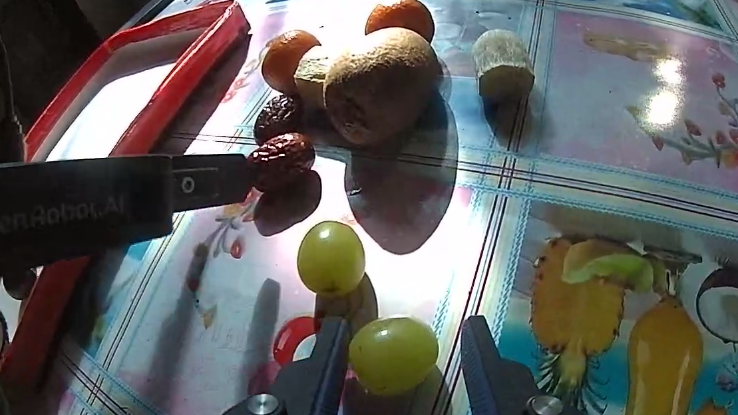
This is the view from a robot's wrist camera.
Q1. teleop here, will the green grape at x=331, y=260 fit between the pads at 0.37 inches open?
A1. No

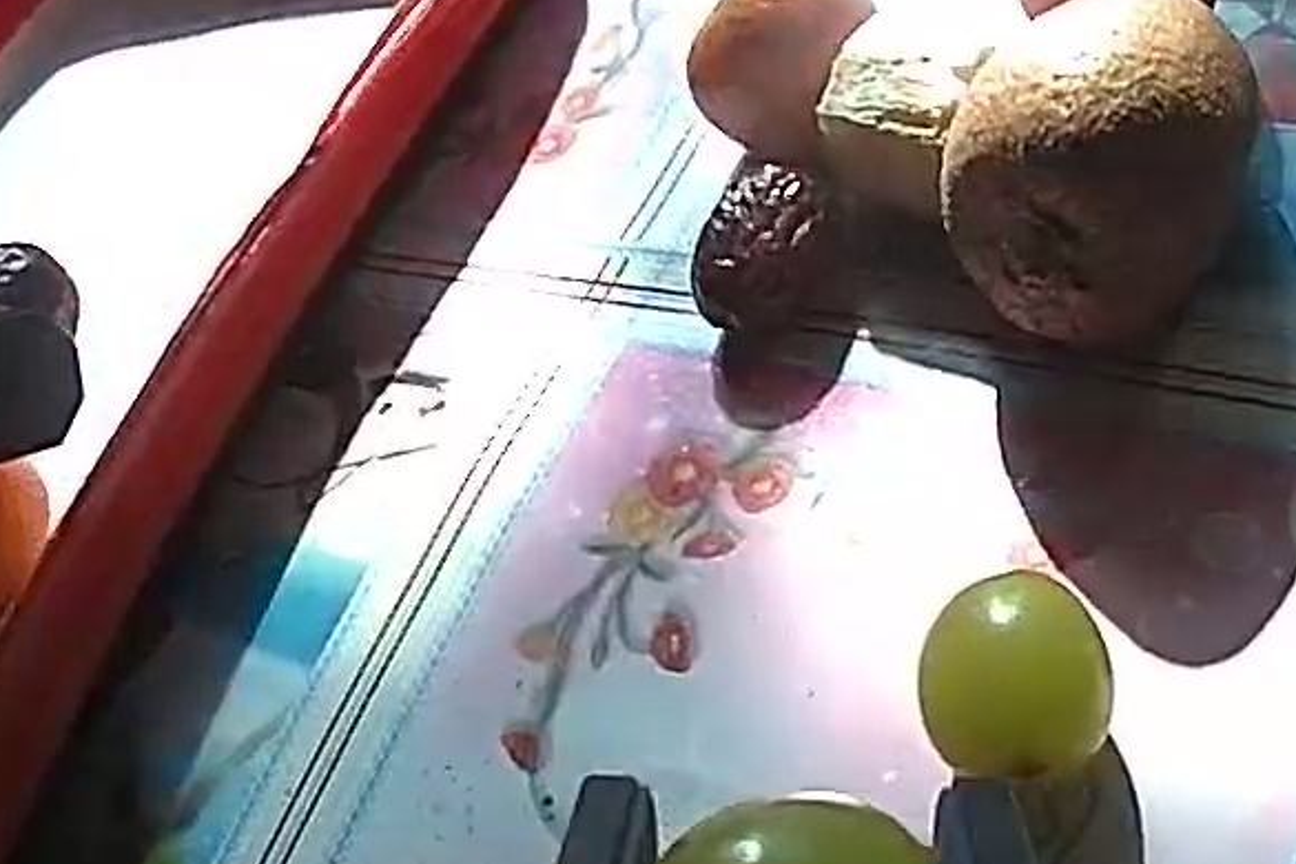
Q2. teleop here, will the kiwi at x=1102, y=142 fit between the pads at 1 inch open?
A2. No

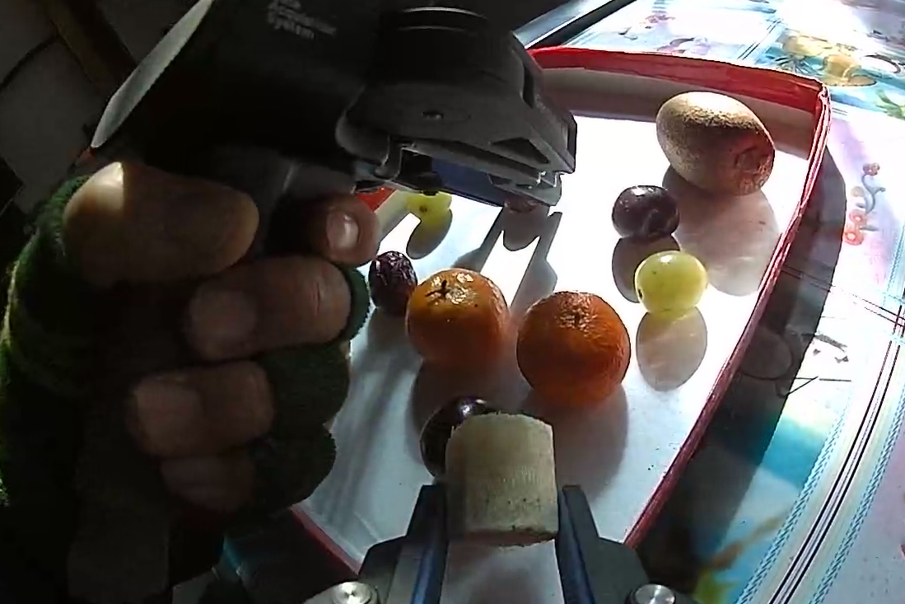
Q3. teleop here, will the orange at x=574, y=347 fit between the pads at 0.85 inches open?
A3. No

